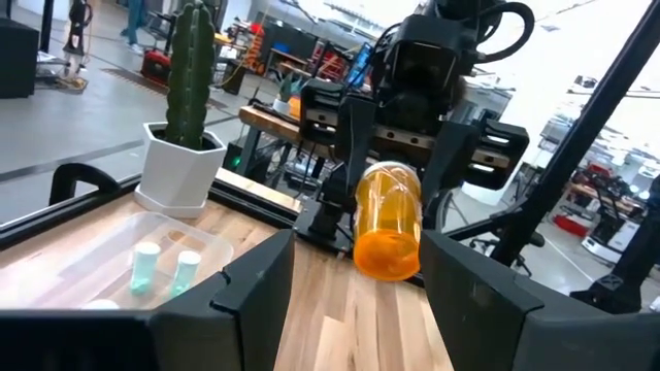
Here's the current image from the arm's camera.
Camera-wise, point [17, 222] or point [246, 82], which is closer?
point [17, 222]
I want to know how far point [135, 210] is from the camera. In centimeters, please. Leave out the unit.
58.0
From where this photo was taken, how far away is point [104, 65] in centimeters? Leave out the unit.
462.6
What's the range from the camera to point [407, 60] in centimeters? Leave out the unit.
26.6
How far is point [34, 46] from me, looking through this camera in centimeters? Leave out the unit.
276.7
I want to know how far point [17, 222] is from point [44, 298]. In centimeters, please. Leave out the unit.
13.5
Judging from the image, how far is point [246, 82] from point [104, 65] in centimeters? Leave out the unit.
194.4
